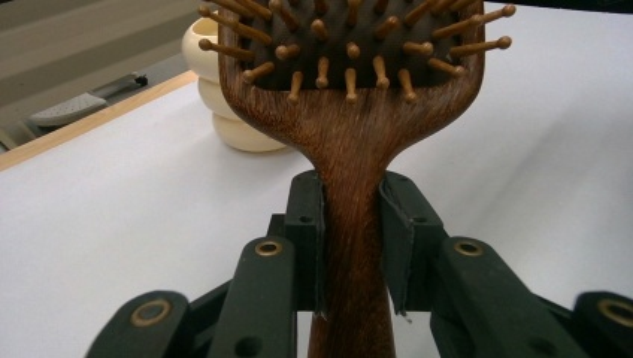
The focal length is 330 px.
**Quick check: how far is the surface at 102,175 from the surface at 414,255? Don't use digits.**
twelve inches

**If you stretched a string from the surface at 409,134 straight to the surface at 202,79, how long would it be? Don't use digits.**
eight inches

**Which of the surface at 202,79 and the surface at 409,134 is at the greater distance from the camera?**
the surface at 202,79

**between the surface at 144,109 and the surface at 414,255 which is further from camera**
the surface at 144,109

